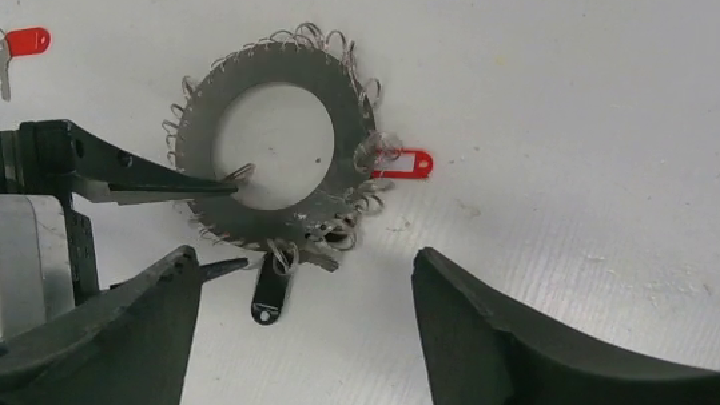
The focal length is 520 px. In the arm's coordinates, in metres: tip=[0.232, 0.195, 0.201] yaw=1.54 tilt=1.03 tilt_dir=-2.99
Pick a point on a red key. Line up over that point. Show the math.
Red key: at (32, 40)
Going straight down, the gripper lands at: (395, 260)
Error right in the picture ~ -0.297 m
Error up in the picture ~ 0.180 m
Picture right, in the arm's axes = (cos(yaw), sin(yaw)) = (cos(1.54), sin(1.54)) = (0.031, 1.000)
Picture up, in the arm's axes = (-sin(yaw), cos(yaw)) = (-1.000, 0.031)
Move = error right * picture right + error up * picture up = -0.297 * (0.031, 1.000) + 0.180 * (-1.000, 0.031) = (-0.189, -0.291) m
New position = tip + move = (0.232, 0.195) + (-0.189, -0.291) = (0.043, -0.096) m
Length of the move = sqrt((-0.189)**2 + (-0.291)**2) = 0.347 m
Lined up to begin with (within 0.02 m)? 0.347 >= 0.02, so no
